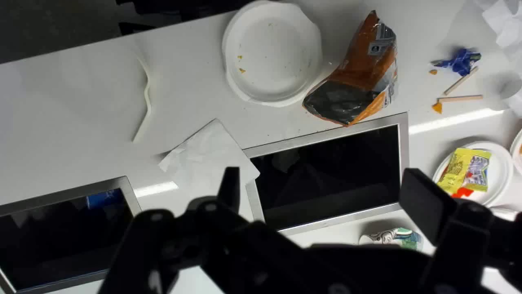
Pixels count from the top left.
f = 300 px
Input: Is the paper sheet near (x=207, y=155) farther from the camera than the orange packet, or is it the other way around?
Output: paper sheet
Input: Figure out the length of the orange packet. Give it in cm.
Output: 14.3
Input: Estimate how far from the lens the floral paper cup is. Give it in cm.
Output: 54.2
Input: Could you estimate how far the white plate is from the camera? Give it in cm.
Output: 43.9
